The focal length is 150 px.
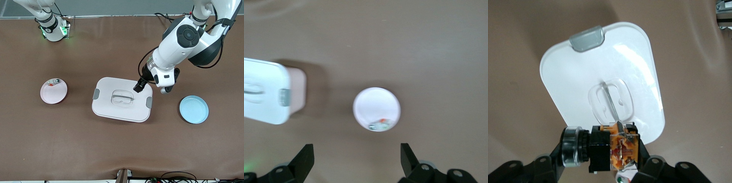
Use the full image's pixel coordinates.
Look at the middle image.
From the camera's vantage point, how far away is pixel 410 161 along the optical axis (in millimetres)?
115

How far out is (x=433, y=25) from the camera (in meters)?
0.511

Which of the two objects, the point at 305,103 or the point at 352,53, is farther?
the point at 305,103

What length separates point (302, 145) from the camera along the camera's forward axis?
74.5cm

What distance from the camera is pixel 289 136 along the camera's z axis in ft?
2.489

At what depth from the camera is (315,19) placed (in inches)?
24.27

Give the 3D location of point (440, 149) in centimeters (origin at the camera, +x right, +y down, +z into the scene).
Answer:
(29.1, 22.6, 57.5)

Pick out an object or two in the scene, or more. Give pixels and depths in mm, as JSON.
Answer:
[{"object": "pink plate", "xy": [377, 108], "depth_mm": 603}]

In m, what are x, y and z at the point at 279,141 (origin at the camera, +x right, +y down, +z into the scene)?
(-0.468, 0.267, 0.783)

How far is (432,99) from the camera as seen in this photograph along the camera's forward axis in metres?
0.553

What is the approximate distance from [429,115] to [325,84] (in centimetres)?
45.1

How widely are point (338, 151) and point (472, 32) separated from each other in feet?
2.333

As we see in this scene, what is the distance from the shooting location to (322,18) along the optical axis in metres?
0.608

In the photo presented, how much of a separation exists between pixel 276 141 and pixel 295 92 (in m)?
0.388

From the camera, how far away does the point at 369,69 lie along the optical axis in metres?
0.594

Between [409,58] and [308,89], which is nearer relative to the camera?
[409,58]

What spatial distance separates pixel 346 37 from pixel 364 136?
0.427 metres

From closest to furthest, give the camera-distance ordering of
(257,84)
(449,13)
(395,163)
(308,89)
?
(449,13) < (257,84) < (395,163) < (308,89)
